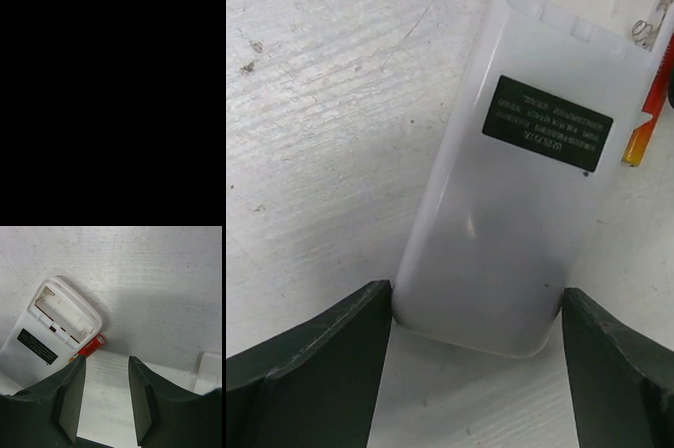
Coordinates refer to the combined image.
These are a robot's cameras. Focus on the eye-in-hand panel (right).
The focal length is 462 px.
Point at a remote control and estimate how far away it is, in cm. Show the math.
Location: (522, 179)
Endpoints: (452, 113), (613, 169)
Apparent span = √((613 - 452)² + (169 - 113)²) = 170 px
Actual span ≈ 5.1 cm
Depth = focal length × actual span / apparent span = 462 × 5.1 / 170 = 13.9 cm
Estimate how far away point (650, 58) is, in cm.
13.4
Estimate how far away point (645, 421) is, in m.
0.07
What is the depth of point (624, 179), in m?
0.16
